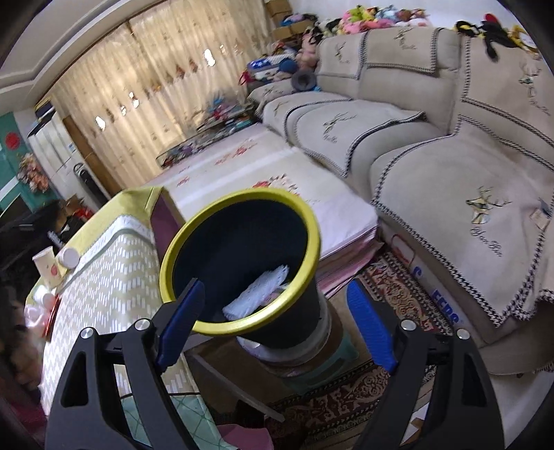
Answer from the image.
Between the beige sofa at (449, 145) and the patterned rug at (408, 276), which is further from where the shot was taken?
patterned rug
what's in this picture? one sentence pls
A gripper is over a dark bin with a yellow-green rim and some clear plastic inside, in a living room with a covered sofa, a table and curtains.
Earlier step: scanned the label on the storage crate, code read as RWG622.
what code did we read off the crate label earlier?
RWG622
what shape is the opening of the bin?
round
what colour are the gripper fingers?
The gripper fingers are black.
